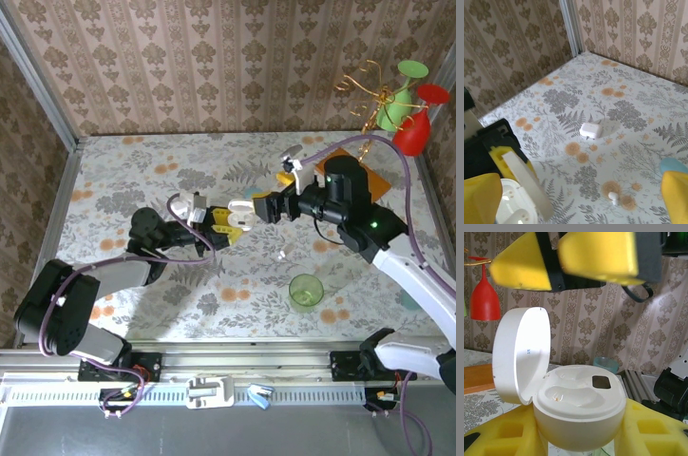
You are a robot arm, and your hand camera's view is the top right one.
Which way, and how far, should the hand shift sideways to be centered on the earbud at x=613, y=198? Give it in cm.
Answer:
7.1 cm to the right.
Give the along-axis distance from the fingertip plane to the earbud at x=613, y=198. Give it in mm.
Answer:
Around 191 mm.
